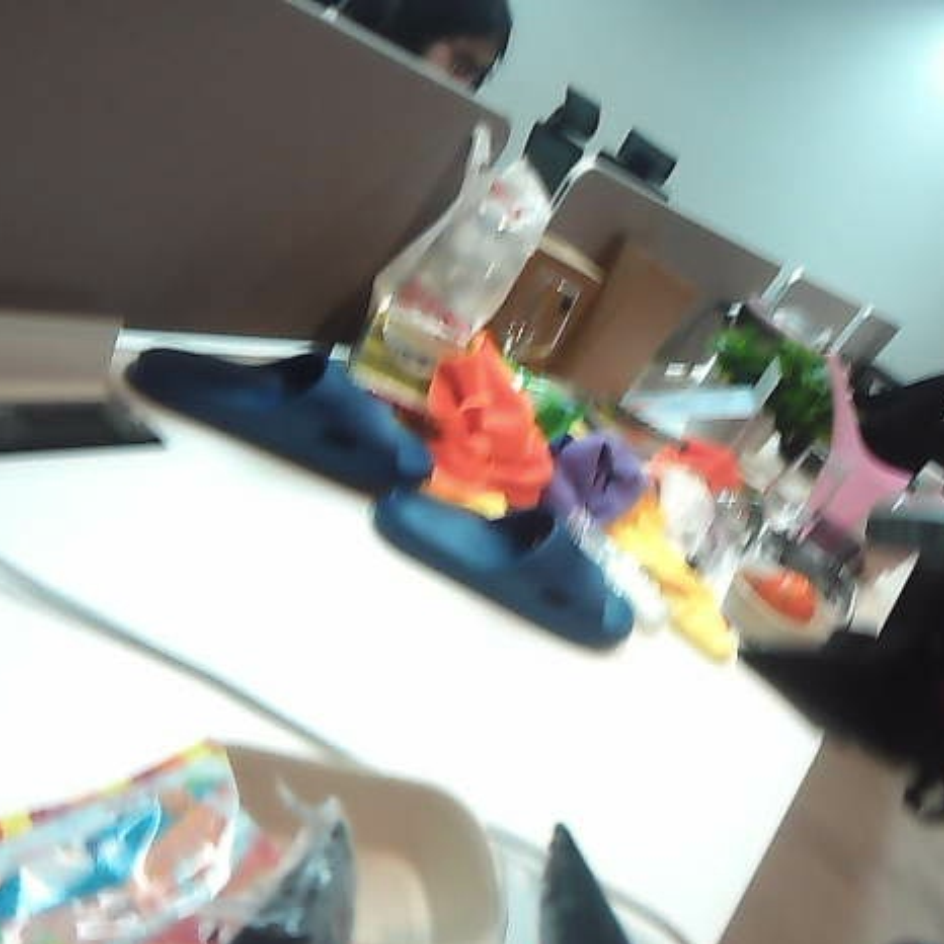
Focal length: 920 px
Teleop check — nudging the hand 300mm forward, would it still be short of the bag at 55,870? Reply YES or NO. NO
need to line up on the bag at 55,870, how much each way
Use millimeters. 129 to the left / 144 down
